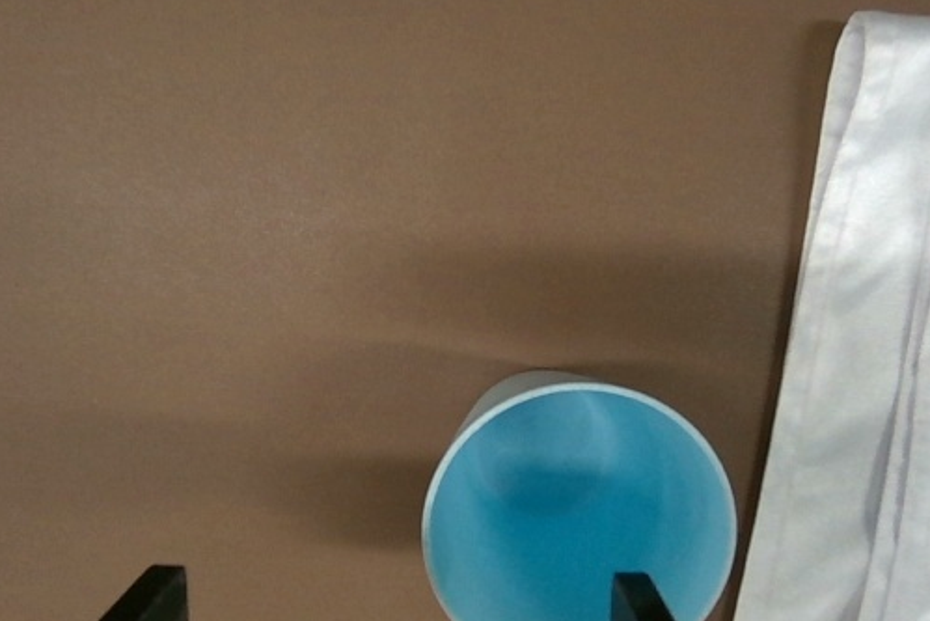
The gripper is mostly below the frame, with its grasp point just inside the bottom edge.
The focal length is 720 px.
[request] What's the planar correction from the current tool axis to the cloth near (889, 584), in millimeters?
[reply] right by 171 mm, then down by 38 mm
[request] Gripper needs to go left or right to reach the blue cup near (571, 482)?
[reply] right
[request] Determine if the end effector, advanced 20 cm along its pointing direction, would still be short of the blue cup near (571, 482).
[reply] no
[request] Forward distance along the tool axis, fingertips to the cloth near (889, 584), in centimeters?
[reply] roughly 9.1 cm
